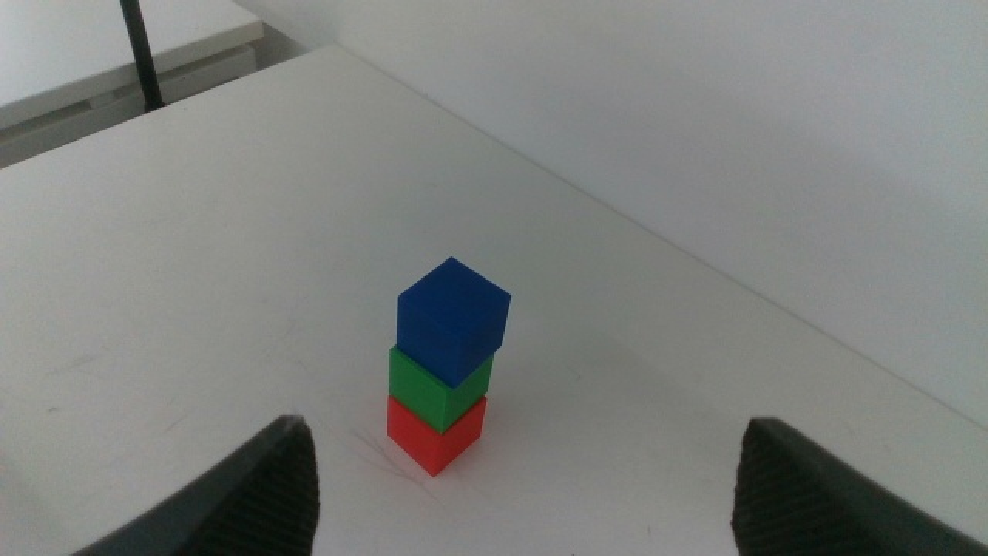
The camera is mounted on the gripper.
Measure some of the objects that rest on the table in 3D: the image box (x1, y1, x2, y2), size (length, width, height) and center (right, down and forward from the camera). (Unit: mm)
red cube: [387, 395, 486, 476], [69, 32, 56], [-42, 118, 506] mm

